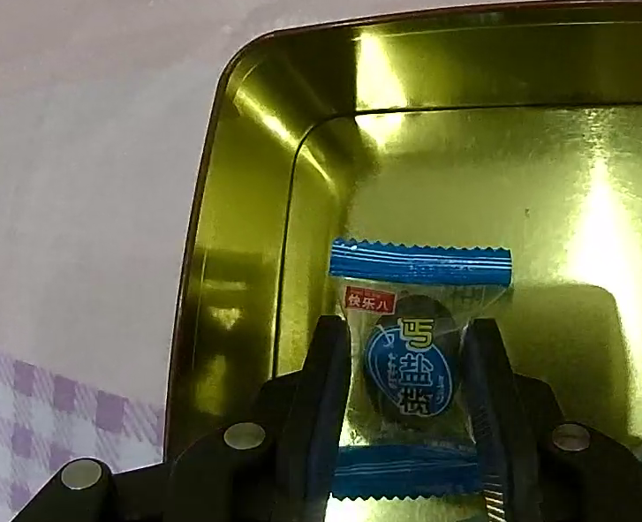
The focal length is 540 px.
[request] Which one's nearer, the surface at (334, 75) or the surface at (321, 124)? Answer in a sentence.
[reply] The surface at (334, 75) is closer to the camera.
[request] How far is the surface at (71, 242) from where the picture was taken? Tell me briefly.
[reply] Close to 189mm.
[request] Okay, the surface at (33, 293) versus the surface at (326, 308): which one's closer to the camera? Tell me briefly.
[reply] Going with the surface at (326, 308).
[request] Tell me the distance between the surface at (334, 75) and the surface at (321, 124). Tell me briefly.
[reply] Close to 25mm.
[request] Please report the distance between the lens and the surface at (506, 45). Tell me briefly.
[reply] About 106mm from the camera.
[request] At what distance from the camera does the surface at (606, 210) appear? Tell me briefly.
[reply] Depth: 124mm.
